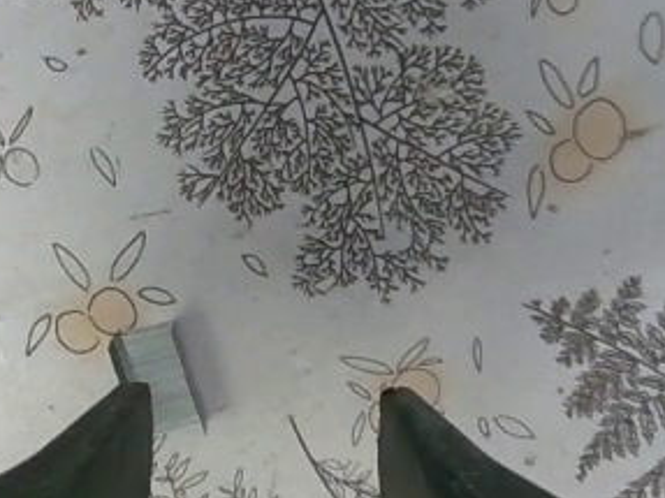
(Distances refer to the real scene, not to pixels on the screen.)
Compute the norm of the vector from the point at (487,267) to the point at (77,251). Approximately 77 mm
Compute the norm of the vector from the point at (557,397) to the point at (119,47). Approximately 108 mm
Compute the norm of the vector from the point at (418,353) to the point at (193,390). Approximately 44 mm
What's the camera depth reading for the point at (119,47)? Approximately 158 mm
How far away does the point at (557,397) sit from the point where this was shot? Approximately 183 mm
